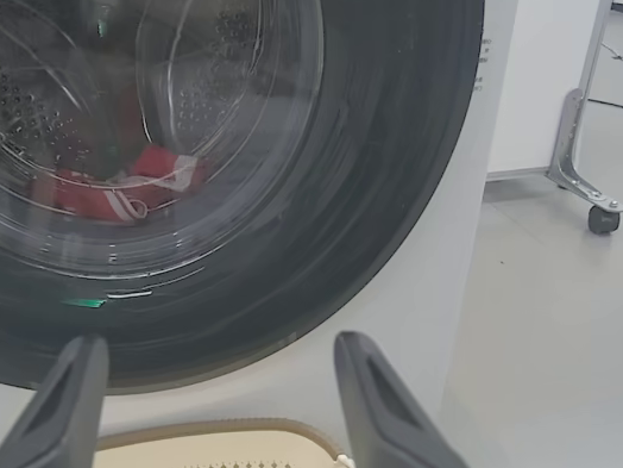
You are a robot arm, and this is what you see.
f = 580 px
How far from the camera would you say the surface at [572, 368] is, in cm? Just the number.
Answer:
88.1
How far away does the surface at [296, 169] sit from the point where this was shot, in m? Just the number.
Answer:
0.443
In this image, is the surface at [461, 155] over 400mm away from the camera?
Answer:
yes
